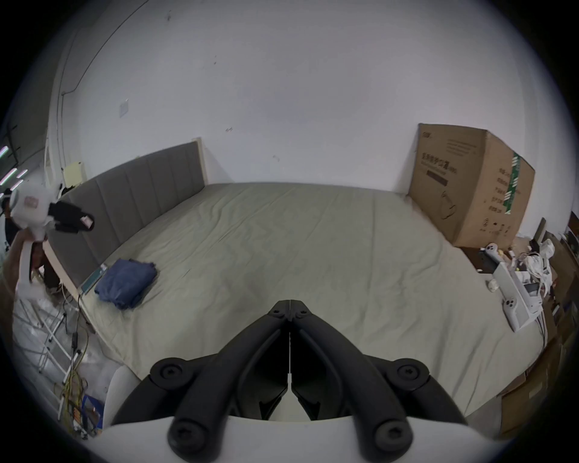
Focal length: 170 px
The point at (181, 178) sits 0.939 m from the camera.
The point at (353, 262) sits 0.465 m from the camera.
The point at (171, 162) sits 0.828 m from the camera.
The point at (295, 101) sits 0.839 m from the camera.
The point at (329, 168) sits 1.031 m from the camera.
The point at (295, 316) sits 0.086 m from the camera.
